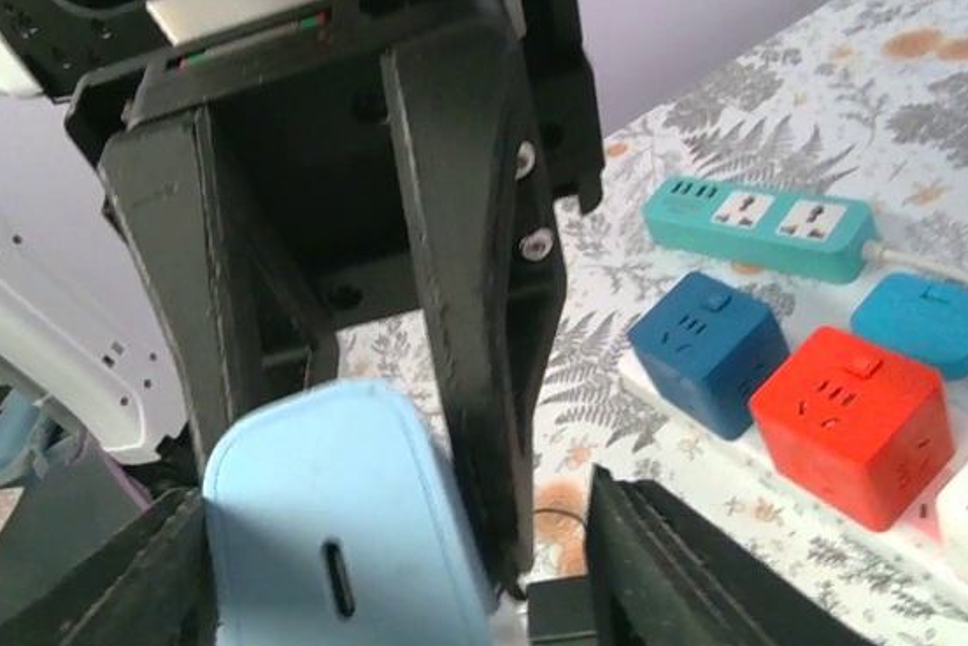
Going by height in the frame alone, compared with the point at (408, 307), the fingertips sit lower.
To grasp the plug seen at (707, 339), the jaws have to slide right.
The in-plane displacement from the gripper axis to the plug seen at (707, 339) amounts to 15.3 cm to the right and 13.9 cm down.
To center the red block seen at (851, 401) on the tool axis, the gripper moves 19.5 cm to the right and 13.2 cm down.
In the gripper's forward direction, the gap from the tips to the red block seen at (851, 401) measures 21.2 cm.
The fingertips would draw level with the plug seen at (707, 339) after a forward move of 27.5 cm.
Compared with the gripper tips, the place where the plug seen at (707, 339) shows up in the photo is higher.
